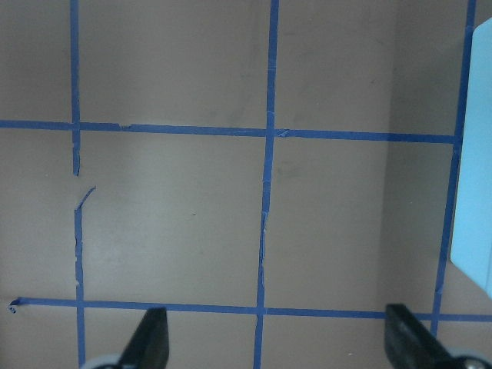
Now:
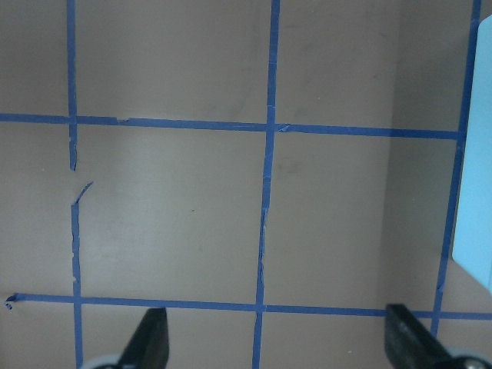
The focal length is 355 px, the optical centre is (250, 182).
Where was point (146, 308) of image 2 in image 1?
[146, 309]
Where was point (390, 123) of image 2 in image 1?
[388, 128]
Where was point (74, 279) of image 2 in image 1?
[77, 283]
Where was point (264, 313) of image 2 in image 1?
[264, 316]
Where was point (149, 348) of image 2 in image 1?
on the gripper
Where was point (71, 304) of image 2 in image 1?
[74, 308]
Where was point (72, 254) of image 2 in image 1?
[75, 258]
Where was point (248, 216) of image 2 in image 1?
[249, 220]
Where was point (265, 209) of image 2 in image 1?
[265, 213]
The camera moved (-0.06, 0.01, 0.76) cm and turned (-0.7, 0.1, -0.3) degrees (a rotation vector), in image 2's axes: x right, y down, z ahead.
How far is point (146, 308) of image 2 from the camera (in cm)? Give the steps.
In image 1: (146, 309)
Lens distortion: small
With the camera's turn undone = (146, 309) rotated by (0.7, -0.1, 0.3) degrees = (145, 304)
Shift in y = 304 - 308 = -4 px, too small to triangulate
Estimated depth ≈ 48.4 cm
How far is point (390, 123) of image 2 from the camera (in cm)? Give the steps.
In image 1: (388, 128)
Lens distortion: small
With the camera's turn undone = (388, 128) rotated by (0.7, -0.1, 0.3) degrees = (388, 124)
Shift in x = 388 - 390 = -2 px, too small to triangulate
Estimated depth ≈ 44.2 cm
